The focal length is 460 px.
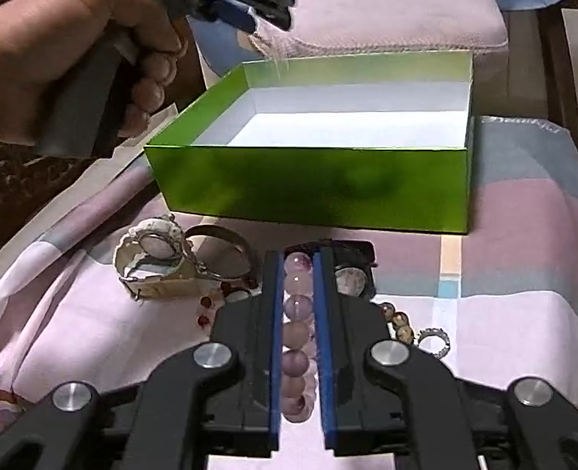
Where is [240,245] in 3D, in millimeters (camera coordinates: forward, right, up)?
(368, -38, -9)

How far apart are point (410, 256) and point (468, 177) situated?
7.0 cm

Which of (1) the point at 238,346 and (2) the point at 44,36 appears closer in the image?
(1) the point at 238,346

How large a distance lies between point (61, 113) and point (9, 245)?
0.749ft

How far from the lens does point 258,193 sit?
37.8cm

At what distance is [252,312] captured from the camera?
100mm

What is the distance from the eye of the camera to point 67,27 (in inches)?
6.70

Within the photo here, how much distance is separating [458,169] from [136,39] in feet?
0.718

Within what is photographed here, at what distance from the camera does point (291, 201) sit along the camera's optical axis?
37.1cm

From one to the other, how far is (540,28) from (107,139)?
106.3 cm

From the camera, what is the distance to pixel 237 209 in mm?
400

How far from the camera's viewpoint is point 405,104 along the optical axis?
486 mm

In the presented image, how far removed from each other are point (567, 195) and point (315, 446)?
0.923ft

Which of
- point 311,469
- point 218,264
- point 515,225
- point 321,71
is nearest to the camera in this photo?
point 311,469

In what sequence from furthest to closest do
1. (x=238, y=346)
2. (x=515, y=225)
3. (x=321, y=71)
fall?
(x=321, y=71) → (x=515, y=225) → (x=238, y=346)

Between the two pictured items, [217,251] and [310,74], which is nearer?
[217,251]

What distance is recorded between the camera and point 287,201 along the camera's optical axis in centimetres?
37.2

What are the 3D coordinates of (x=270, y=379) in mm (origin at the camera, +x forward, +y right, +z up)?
(82, -3, -27)

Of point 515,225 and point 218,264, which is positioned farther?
point 218,264

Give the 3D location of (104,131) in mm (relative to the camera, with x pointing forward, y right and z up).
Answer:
(207, -90, 47)

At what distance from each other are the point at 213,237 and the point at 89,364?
147 millimetres

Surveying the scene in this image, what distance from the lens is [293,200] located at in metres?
0.369

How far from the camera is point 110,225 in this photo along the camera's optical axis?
0.417 m
